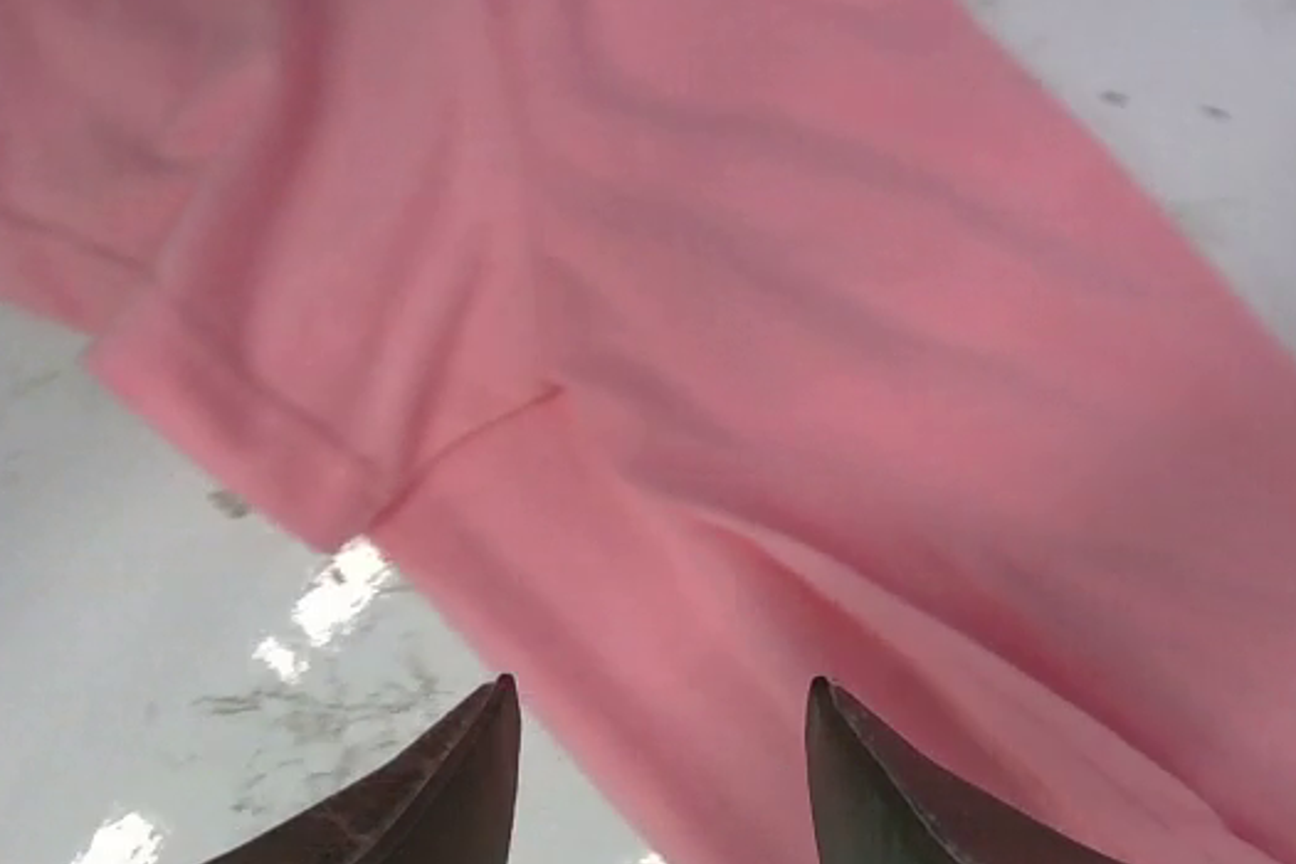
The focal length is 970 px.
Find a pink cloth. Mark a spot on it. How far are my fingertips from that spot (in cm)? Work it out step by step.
Where the fingertips would meet: pixel (659, 710), depth ≈ 14.9 cm
Pink cloth: pixel (744, 351), depth ≈ 23.4 cm
Forward = object depth - fingertip depth = 23.4 - 14.9 = 8.5 cm
Right of the fingertips ≈ 1.9 cm
Down from the fingertips ≈ -7.5 cm
Distance = √(forward² + right² + down²) = √(8.5² + 1.9² + (-7.5)²) = 11.5 cm
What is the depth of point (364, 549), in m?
0.25
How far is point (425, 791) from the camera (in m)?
0.10
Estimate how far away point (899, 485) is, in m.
0.23
